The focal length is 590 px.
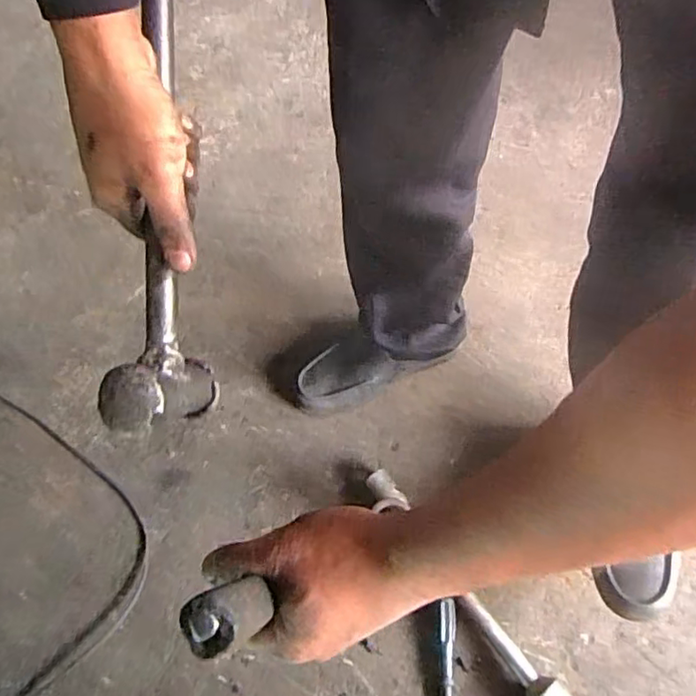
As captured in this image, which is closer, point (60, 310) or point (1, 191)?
point (60, 310)

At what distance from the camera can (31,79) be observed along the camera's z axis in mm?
1480

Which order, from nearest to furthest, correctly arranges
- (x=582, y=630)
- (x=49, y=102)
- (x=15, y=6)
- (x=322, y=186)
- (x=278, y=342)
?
(x=582, y=630)
(x=278, y=342)
(x=322, y=186)
(x=49, y=102)
(x=15, y=6)

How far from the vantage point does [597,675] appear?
78.3 cm

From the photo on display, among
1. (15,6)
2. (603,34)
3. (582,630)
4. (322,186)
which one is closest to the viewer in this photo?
(582,630)

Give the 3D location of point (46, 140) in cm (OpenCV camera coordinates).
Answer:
(-69.6, -47.9, 135.9)

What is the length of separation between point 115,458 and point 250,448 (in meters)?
0.210

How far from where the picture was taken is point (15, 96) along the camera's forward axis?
1446 mm

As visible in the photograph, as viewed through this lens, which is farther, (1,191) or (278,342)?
(1,191)

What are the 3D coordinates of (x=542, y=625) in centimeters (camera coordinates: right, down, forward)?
(26.3, 37.4, 80.4)

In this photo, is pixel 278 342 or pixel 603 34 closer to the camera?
pixel 278 342

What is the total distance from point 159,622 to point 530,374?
676mm

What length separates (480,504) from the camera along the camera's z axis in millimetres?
292

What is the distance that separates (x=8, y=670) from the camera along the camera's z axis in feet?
2.581

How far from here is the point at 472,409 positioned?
971 millimetres

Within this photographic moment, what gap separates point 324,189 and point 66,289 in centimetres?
53.2

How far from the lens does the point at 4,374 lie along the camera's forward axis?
3.333 feet

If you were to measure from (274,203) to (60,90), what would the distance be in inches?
28.75

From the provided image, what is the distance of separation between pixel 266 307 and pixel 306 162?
1.172 ft

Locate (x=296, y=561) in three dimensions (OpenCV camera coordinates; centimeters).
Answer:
(-2.9, 12.2, 34.1)

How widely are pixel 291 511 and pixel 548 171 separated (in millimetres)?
888

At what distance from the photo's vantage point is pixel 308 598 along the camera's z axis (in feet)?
1.100

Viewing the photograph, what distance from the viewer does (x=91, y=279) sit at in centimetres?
111.5
